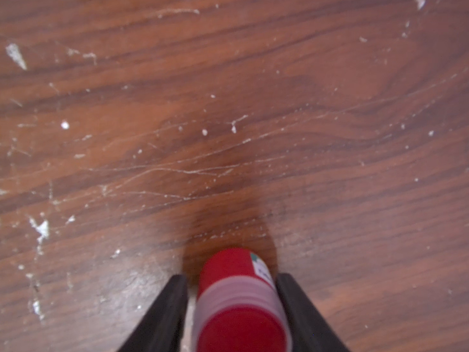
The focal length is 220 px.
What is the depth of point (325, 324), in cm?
6.5
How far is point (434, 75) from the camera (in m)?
0.098
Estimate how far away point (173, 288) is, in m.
0.082
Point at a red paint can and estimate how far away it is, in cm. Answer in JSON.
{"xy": [238, 318], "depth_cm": 6.8}
